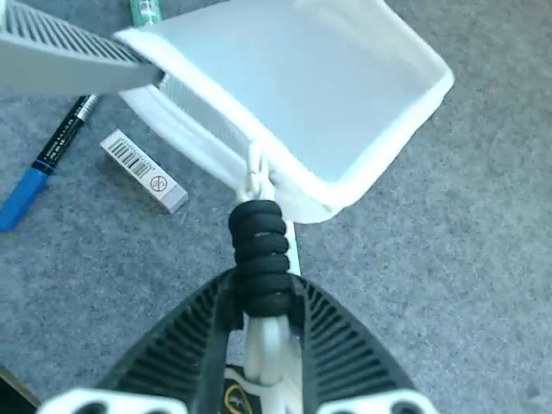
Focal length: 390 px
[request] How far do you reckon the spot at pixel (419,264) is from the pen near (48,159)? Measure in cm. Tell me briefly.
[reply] 24.9 cm or so.
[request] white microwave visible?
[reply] No
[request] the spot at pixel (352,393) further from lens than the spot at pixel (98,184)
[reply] No
